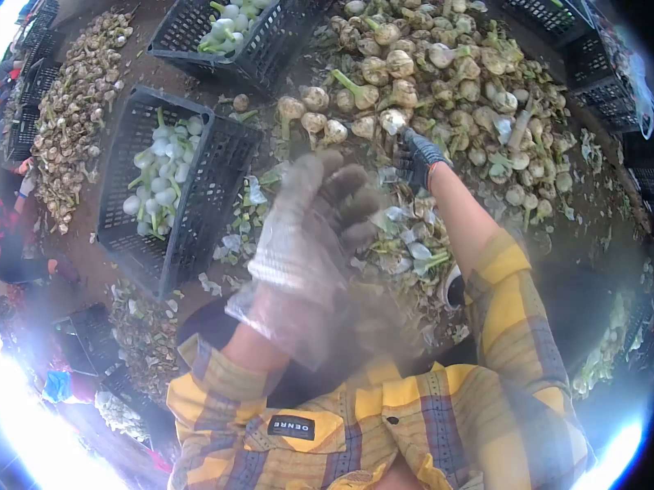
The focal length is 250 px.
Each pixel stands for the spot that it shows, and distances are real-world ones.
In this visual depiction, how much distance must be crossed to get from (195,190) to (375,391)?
0.467 metres

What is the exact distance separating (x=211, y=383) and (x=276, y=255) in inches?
6.33

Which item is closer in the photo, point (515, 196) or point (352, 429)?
point (352, 429)

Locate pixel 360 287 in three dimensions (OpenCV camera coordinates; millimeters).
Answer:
(78, 99, 583)

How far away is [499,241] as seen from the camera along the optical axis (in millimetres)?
248

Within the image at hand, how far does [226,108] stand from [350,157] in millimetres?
359

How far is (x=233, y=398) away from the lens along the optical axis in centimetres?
20.7

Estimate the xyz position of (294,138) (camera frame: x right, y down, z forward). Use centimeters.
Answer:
(-7.7, -26.1, 57.3)

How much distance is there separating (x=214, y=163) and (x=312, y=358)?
0.432 m

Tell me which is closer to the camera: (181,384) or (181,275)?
(181,384)

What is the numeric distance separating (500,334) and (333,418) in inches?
7.65

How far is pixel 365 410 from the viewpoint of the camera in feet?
0.759

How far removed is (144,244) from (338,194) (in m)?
0.652

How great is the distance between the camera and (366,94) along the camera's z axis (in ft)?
1.499

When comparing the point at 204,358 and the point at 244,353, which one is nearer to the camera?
the point at 244,353

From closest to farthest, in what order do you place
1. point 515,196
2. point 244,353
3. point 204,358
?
point 244,353 → point 204,358 → point 515,196

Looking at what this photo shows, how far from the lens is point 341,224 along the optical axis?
0.231m

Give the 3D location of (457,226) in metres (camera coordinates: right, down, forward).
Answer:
(0.177, -0.024, 0.308)

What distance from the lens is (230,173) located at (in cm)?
55.8

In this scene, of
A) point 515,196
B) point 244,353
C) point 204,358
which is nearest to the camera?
point 244,353

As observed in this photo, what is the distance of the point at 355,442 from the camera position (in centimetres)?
19.6

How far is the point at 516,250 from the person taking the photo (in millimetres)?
236

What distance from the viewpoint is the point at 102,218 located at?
1.547 ft
